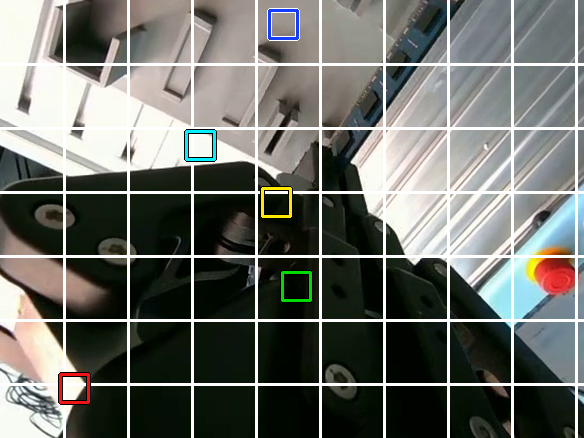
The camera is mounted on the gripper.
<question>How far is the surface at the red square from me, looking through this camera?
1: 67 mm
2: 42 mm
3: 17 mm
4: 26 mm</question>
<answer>1</answer>
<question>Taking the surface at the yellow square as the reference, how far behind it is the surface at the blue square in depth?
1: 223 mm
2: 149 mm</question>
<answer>2</answer>
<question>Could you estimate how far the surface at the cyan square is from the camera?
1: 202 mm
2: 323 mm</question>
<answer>2</answer>
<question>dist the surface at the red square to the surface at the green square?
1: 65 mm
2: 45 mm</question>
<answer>2</answer>
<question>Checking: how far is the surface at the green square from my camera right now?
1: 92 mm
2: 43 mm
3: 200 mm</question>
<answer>1</answer>
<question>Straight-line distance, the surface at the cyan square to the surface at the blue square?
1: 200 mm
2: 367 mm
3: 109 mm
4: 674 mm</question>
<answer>3</answer>
